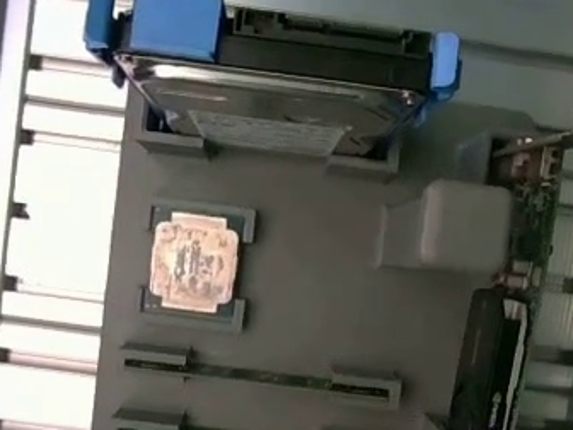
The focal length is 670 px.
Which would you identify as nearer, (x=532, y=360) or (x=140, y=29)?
(x=140, y=29)

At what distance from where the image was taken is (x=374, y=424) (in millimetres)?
353

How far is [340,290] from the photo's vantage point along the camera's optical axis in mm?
357

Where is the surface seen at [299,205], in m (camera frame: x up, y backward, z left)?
(0.004, -0.359, -0.007)

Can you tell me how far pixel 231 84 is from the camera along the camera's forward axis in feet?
0.72

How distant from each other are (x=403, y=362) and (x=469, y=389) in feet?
0.16

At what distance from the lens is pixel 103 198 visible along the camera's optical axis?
36.5cm

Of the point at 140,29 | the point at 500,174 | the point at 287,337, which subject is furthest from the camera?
the point at 287,337

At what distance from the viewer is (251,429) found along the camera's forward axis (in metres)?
0.35

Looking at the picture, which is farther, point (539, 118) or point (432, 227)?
point (539, 118)

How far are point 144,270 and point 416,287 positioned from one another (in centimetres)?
14.6

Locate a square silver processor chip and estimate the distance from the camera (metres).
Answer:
(193,260), 0.344 metres

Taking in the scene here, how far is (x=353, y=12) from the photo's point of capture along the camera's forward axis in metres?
0.38

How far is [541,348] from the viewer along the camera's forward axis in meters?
0.37

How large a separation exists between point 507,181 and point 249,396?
17.1cm

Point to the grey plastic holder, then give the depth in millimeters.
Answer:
(324,311), 356 millimeters

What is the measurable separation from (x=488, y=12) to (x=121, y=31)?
0.766 ft

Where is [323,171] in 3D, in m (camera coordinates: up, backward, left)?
(0.022, -0.360, -0.019)

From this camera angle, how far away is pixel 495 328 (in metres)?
0.29
